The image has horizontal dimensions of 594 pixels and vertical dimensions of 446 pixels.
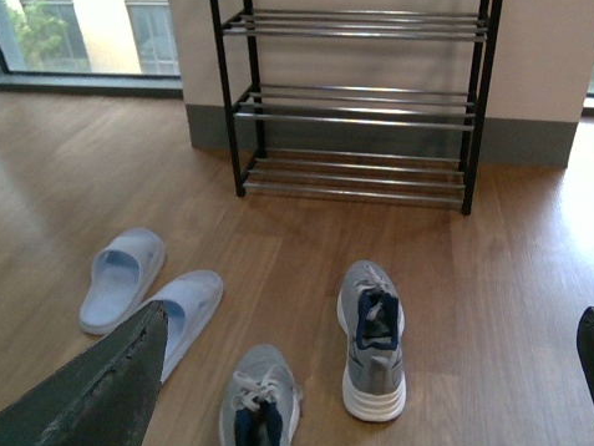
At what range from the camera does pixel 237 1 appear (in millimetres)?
1081

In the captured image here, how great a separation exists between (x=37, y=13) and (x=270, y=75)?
3.654ft

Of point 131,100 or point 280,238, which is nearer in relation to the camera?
point 280,238

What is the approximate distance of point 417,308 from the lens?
0.81 metres

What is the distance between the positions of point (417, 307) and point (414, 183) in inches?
14.55

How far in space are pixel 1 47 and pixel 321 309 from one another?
5.443 feet

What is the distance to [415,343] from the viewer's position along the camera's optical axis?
75.7cm

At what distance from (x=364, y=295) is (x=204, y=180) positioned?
0.68 m

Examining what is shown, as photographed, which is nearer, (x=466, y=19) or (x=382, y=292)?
(x=382, y=292)

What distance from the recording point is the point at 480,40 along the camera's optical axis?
2.710ft

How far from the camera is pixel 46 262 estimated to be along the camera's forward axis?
38.10 inches

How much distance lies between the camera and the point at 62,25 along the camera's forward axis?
5.880 feet

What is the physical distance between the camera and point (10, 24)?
180.5 cm

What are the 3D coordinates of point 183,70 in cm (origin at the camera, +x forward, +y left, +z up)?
(121.3, 27.4, 37.1)

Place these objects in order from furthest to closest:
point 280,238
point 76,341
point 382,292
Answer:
1. point 280,238
2. point 76,341
3. point 382,292

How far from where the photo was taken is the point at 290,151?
1281mm

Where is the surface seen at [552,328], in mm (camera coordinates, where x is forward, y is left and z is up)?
(761, -404, -167)
